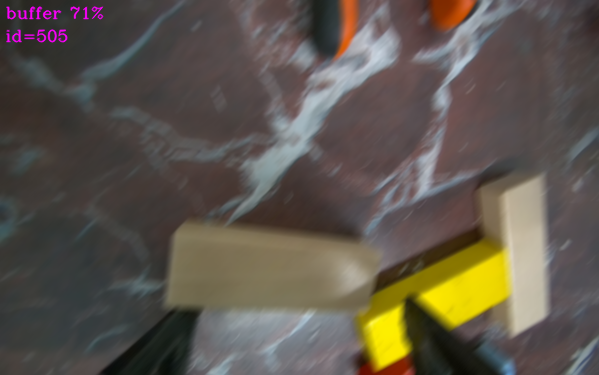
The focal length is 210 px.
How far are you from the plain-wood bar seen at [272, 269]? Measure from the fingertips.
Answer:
2.2 centimetres
